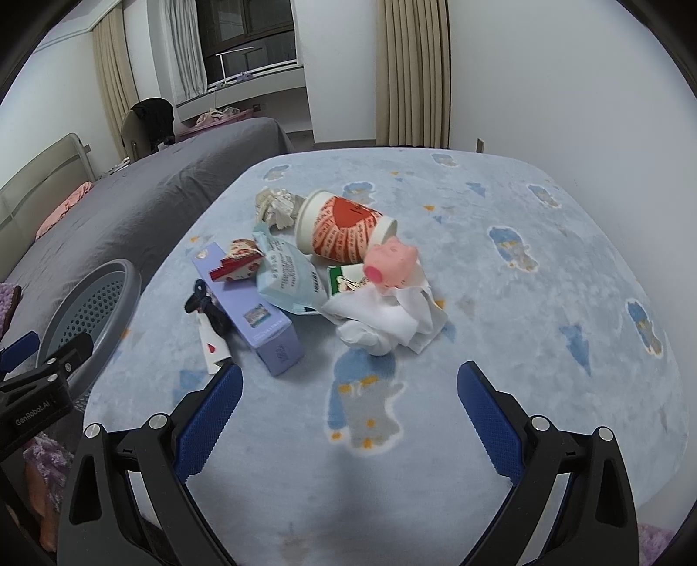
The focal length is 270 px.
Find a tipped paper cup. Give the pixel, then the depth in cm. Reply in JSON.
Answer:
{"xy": [344, 233], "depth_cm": 23.2}

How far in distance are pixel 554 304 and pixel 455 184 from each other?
268mm

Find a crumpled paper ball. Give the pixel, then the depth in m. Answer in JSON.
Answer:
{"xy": [275, 207], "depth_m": 0.296}

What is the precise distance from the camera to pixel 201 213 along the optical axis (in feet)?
2.28

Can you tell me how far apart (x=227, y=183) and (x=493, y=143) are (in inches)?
43.63

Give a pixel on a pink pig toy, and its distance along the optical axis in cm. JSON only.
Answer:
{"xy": [392, 259], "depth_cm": 18.9}

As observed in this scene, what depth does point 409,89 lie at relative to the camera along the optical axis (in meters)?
1.40

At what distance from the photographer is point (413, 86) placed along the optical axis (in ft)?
4.48

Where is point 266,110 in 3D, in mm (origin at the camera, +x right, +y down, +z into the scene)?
(-848, -1903, 2154)

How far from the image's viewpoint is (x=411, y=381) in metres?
0.18

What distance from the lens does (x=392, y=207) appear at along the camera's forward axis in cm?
34.7

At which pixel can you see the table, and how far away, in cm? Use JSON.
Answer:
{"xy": [501, 270], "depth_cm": 25.0}

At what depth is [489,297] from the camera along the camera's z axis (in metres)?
0.23

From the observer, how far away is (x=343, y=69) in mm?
1428

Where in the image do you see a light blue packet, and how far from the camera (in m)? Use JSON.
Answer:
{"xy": [290, 277], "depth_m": 0.199}

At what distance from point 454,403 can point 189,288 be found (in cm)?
29.4

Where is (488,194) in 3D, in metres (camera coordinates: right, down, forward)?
(0.222, -0.165, 0.367)

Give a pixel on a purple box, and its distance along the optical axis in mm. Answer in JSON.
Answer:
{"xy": [257, 309], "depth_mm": 183}

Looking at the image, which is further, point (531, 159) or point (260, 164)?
point (531, 159)

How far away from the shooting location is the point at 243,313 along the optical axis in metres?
0.18

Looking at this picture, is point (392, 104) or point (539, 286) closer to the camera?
point (539, 286)

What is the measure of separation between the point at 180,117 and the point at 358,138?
1.88 meters

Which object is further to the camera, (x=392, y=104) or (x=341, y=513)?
(x=392, y=104)
